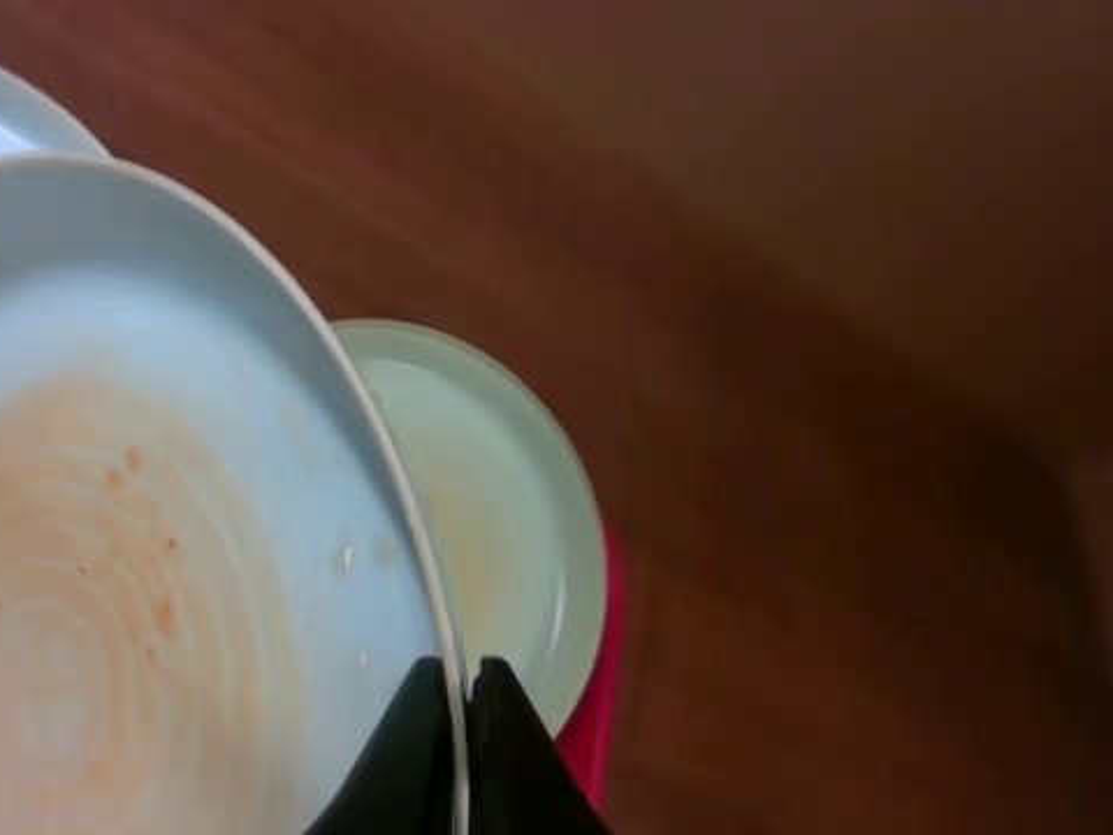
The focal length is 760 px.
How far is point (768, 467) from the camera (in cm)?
46.4
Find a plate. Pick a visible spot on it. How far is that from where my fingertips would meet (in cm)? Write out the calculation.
Where the fingertips would meet: at (457, 691), depth ≈ 9.5 cm
Plate: at (495, 467), depth ≈ 33.3 cm
Forward = object depth − fingertip depth = 33.3 − 9.5 = 23.8 cm
Right of the fingertips ≈ 1.6 cm
Down from the fingertips ≈ -1.2 cm
Total distance = √(forward² + right² + down²) = √(23.8² + 1.6² + (-1.2)²) = 23.9 cm
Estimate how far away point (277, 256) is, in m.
0.35
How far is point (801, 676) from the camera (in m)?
0.40
